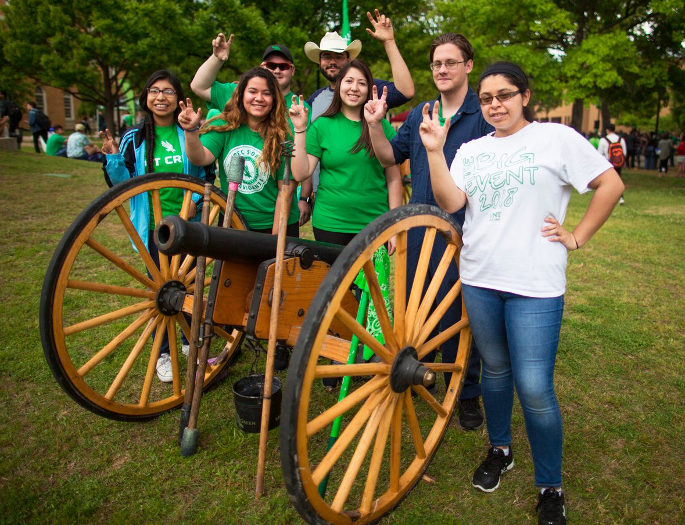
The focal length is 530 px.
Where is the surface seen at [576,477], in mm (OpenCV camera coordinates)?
(1175, 1083, 2661)

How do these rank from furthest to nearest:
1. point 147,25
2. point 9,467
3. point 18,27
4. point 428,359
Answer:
point 18,27, point 147,25, point 428,359, point 9,467

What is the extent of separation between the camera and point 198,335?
8.73 feet

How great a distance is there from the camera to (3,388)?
3353 millimetres

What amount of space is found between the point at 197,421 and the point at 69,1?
885 inches

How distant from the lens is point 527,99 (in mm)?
2260

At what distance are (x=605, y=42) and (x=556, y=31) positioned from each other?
269 centimetres

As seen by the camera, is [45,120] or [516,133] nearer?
[516,133]

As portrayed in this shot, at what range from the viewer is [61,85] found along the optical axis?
21.0m

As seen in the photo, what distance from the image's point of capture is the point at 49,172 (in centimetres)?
1167

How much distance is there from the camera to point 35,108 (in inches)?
729

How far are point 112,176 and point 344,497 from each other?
97.0 inches

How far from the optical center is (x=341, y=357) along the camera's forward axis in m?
2.24

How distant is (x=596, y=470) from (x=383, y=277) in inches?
58.3

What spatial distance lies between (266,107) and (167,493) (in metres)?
2.19

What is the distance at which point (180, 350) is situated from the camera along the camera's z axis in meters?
4.01

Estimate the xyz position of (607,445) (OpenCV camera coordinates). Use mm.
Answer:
(1470, 1017, 2935)

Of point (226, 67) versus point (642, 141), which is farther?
point (642, 141)

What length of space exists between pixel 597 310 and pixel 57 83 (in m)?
22.3

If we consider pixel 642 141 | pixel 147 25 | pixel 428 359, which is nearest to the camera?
pixel 428 359

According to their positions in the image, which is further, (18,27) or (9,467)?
(18,27)

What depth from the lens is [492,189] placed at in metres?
2.22

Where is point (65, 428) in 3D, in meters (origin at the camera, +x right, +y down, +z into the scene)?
(-1.56, 0.93, 2.97)
